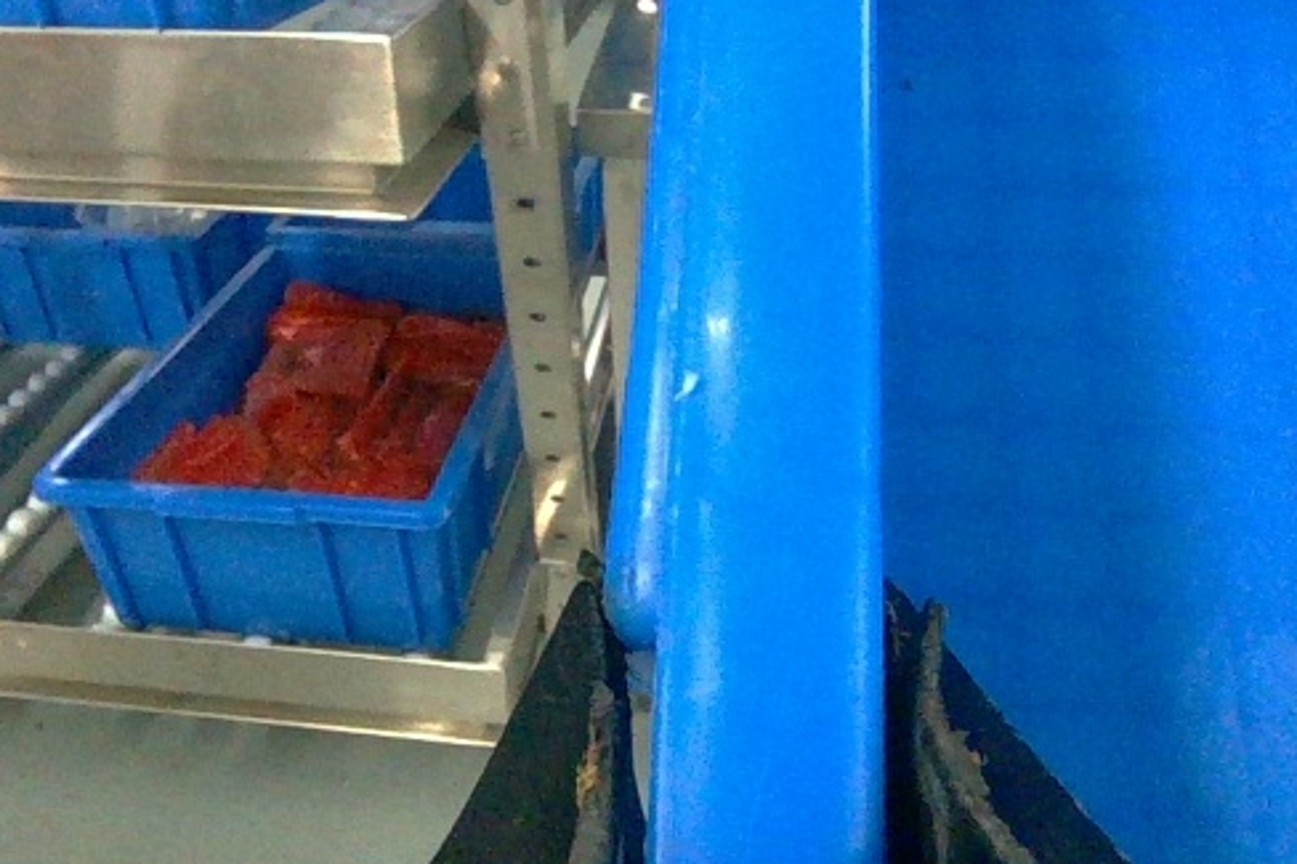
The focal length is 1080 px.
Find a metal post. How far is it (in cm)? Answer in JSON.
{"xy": [506, 46], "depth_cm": 66.1}
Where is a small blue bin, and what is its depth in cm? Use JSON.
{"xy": [283, 564], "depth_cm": 85.6}
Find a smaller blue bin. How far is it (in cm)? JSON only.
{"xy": [57, 277], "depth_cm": 122.7}
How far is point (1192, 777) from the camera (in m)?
0.215
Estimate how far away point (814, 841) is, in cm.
6.8
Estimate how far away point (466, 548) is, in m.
0.892
